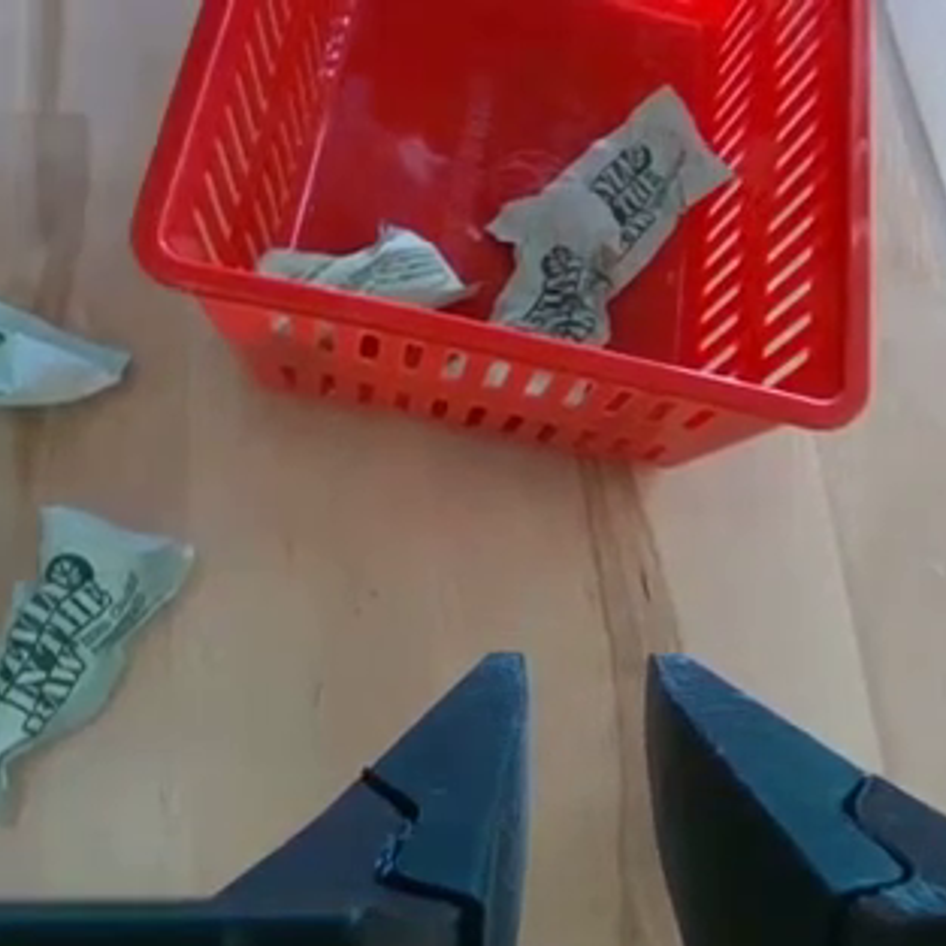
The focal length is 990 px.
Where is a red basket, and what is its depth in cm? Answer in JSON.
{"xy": [370, 110], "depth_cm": 22.0}
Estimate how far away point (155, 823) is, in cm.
16.7
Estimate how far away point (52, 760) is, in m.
0.17
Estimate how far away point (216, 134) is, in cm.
15.5
